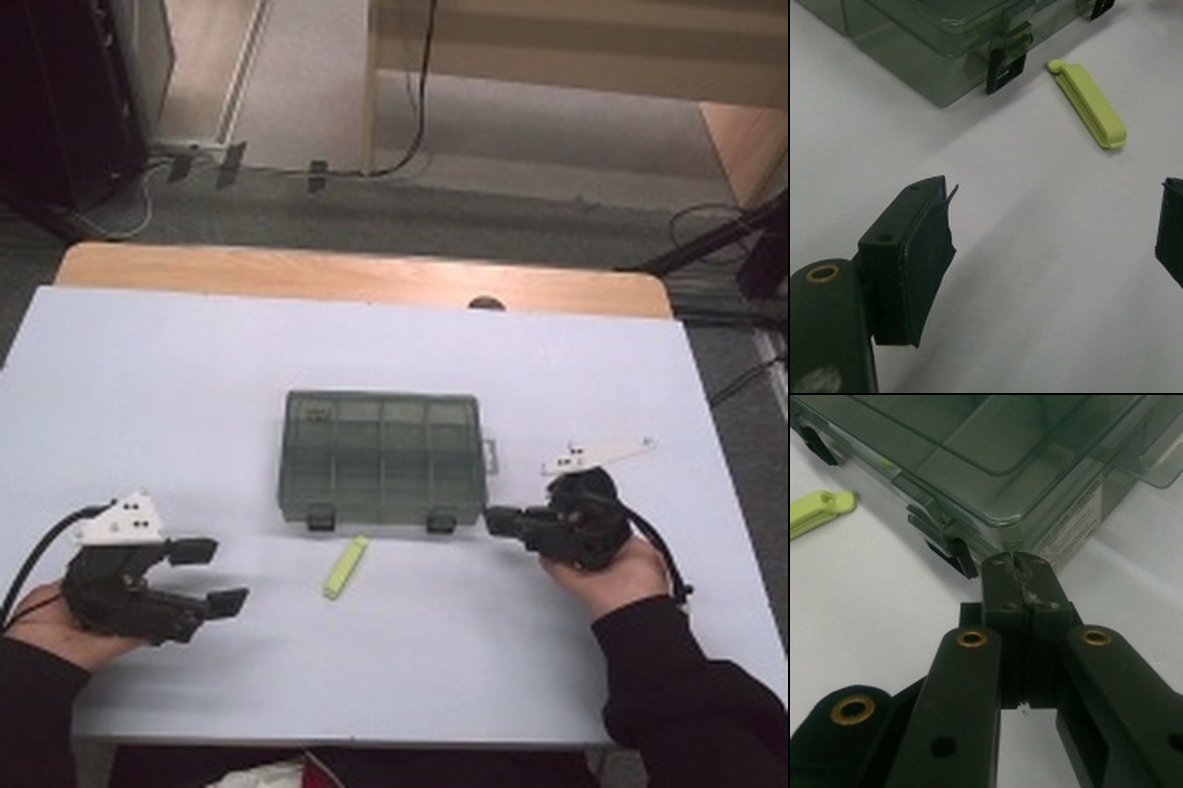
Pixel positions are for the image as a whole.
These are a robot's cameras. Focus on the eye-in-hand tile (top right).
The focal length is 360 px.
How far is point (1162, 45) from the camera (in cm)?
25.9
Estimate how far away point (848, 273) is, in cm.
7.1
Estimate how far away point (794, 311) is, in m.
0.061
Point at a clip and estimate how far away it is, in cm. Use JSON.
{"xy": [1089, 103], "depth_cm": 18.6}
